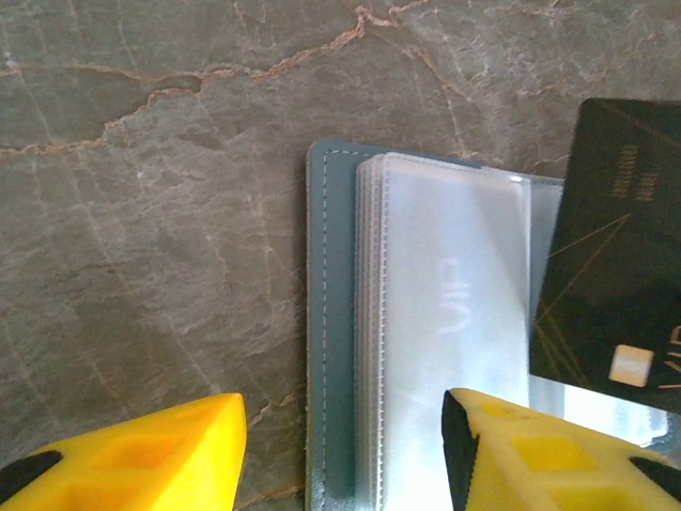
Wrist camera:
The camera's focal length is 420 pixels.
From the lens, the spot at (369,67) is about 12.3 centimeters away.
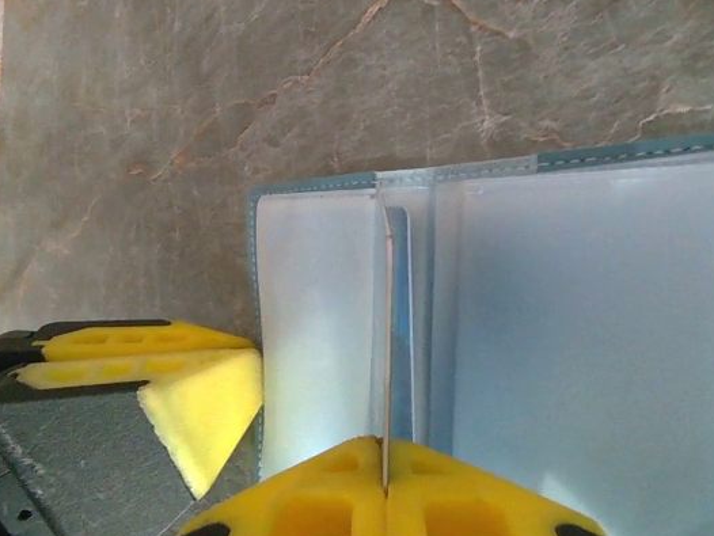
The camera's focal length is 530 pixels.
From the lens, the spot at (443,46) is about 12.6 centimeters away.
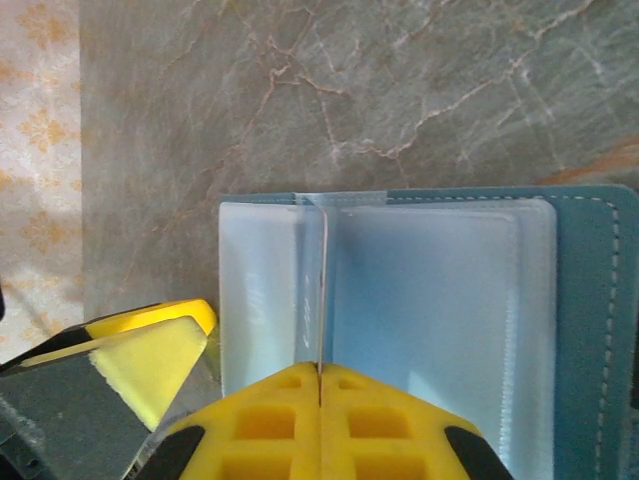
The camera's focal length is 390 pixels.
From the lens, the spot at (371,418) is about 7.2 centimeters away.
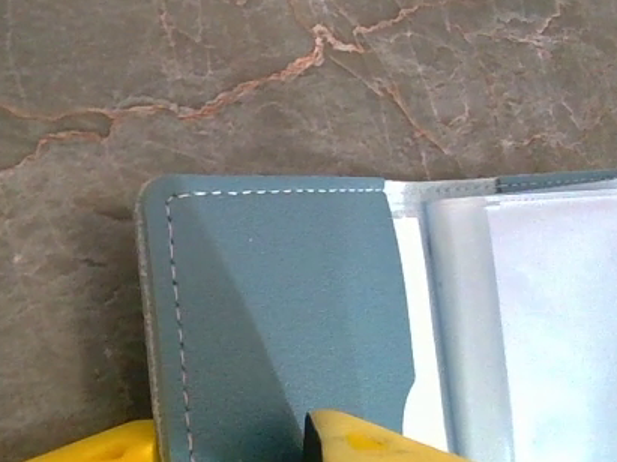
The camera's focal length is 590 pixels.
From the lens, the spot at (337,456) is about 7.6 centimeters away.
